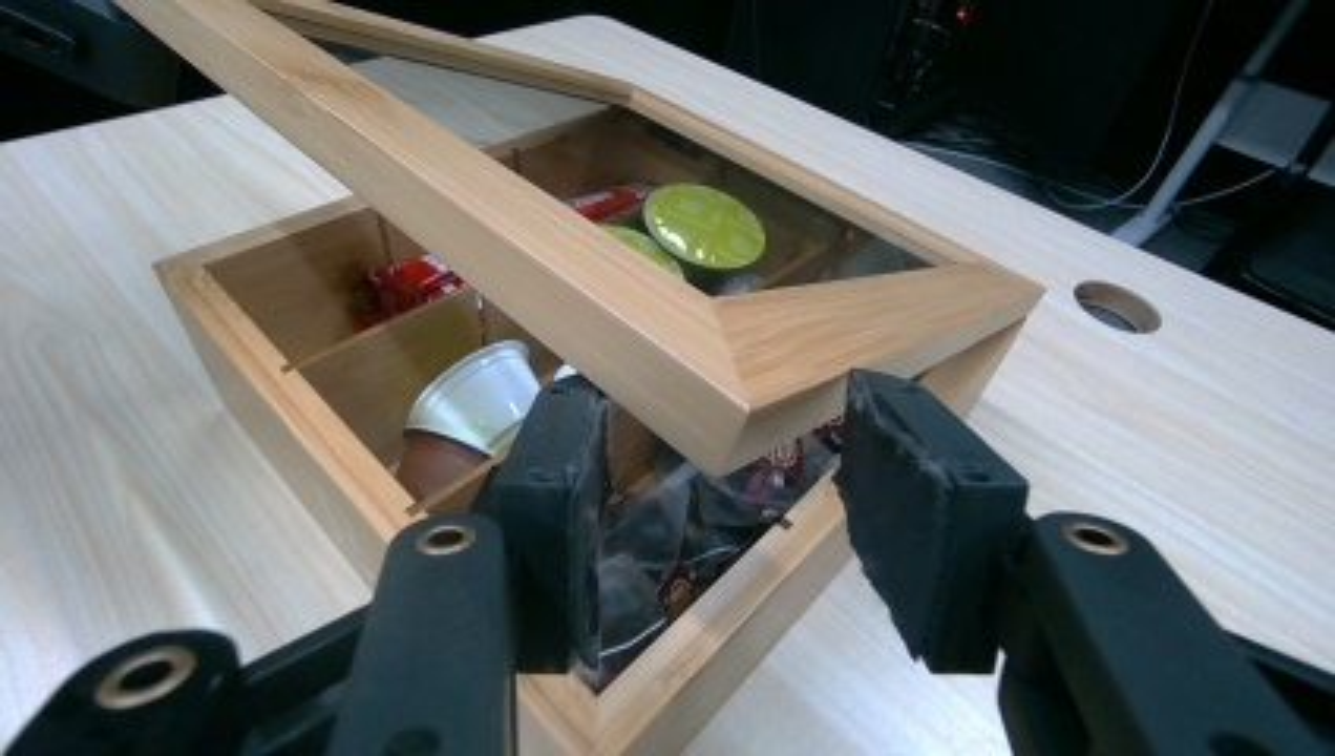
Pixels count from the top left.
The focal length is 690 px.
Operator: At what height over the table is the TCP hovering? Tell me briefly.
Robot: The tool tip's height over the table is 14.8 centimeters.
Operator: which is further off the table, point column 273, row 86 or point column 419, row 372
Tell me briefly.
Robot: Of point column 273, row 86 and point column 419, row 372, point column 273, row 86 is higher.
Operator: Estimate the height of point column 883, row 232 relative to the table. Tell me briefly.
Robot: Measured up from the table, point column 883, row 232 is at 8.3 centimeters.
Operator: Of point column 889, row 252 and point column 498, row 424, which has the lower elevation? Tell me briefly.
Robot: Of point column 889, row 252 and point column 498, row 424, point column 498, row 424 is lower.
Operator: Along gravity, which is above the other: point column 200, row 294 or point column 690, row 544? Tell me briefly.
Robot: Of point column 200, row 294 and point column 690, row 544, point column 200, row 294 is higher.
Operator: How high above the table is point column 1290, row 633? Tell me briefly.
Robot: Measured up from the table, point column 1290, row 633 is at 0.0 centimeters.
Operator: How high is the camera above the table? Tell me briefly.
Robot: The lens's height over the table is 23.0 centimeters.
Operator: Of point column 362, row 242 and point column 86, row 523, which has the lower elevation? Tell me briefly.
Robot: Of point column 362, row 242 and point column 86, row 523, point column 86, row 523 is lower.
